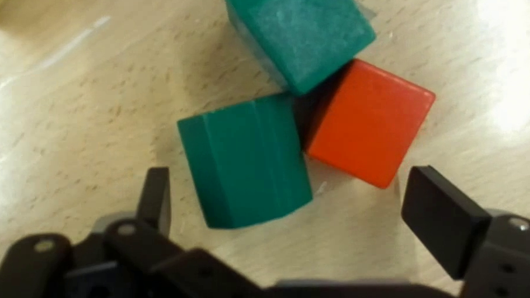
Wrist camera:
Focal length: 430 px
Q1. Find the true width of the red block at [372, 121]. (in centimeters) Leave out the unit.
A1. 3.2

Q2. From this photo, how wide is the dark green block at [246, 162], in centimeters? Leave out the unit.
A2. 4.1

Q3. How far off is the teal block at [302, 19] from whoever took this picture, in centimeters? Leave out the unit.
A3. 13.3

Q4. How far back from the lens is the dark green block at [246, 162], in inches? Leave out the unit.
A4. 5.9

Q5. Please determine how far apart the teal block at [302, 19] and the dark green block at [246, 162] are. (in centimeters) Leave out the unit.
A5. 5.0

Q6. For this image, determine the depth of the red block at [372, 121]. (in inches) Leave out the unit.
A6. 5.8

